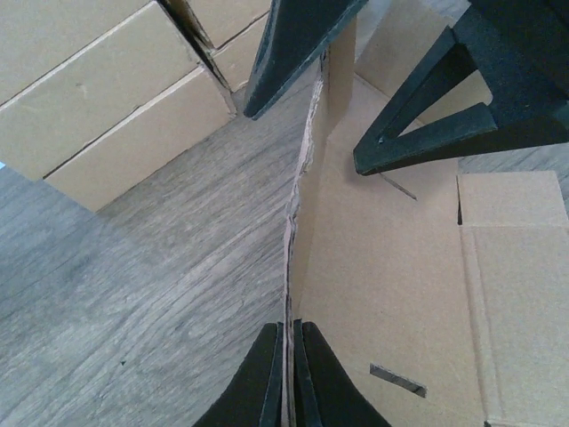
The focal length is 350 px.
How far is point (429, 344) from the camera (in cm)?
16.7
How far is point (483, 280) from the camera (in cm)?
19.4
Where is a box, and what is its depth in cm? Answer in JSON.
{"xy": [194, 107], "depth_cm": 33.1}
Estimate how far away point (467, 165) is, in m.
0.24
